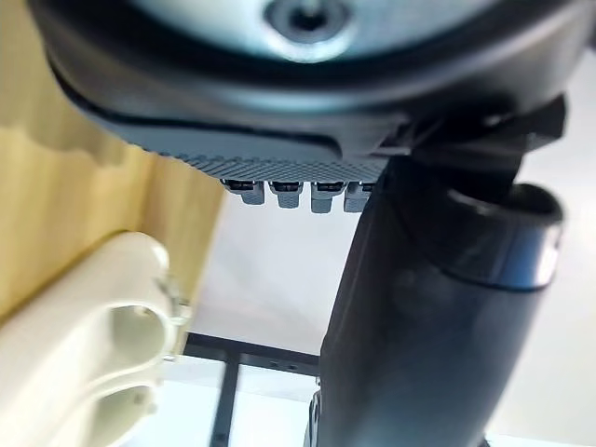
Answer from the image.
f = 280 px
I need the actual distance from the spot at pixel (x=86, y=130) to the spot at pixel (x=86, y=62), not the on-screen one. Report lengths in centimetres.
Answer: Approximately 11.6 centimetres
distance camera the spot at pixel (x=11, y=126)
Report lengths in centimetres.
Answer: Approximately 10.2 centimetres
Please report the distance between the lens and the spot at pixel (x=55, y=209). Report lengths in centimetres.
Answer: Approximately 13.2 centimetres
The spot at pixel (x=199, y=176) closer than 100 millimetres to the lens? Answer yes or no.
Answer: No
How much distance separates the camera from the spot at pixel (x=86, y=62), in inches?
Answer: Approximately 1.8 inches
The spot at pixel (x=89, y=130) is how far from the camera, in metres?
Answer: Approximately 0.136 metres
